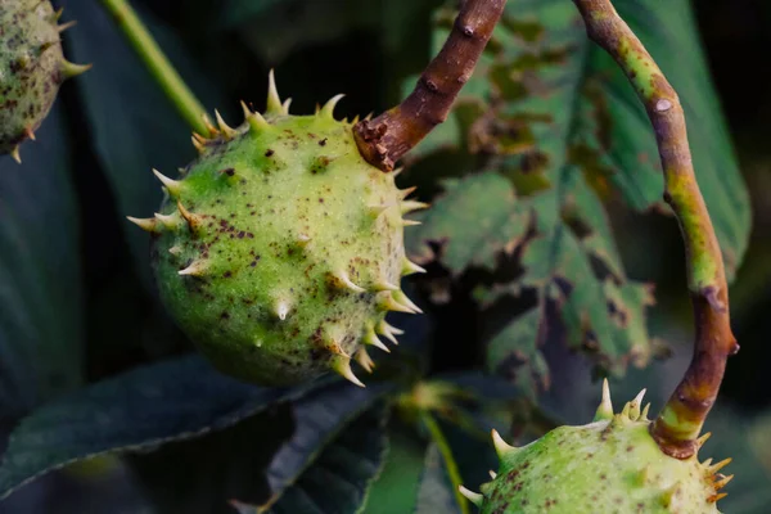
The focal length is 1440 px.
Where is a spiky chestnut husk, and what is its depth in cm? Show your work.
Pixel: (282, 248)
Opposite edges: (271, 73), (302, 379)
Size in pixels = sqrt((302 - 271)**2 + (379 - 73)**2) = 308 px
True size ~ 5.8 cm
Distance from the camera = focal length * true size / size in pixels = 1440 * 5.8 / 308 = 27.1 cm
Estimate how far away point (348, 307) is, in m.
0.27
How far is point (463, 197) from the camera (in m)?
0.34
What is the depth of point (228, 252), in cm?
26.9
